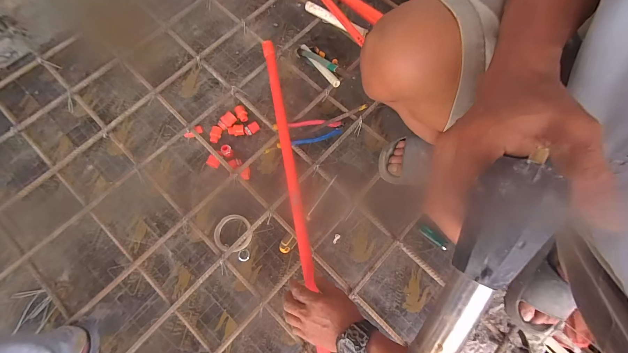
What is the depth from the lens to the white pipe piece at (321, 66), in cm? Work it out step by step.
Edge pixels: (301, 45), (339, 85)
True size across the view ≈ 15.5 cm
Size in pixels = √((339 - 301)² + (85 - 45)²) = 55 px
Focal length ≈ 270 px
Depth = focal length × true size / size in pixels = 270 × 15.5 / 55 = 76.1 cm
